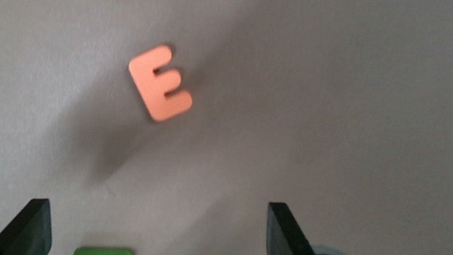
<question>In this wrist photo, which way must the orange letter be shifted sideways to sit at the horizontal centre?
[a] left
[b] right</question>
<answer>b</answer>
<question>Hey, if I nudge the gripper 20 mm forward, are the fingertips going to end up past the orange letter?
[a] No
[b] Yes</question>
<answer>b</answer>
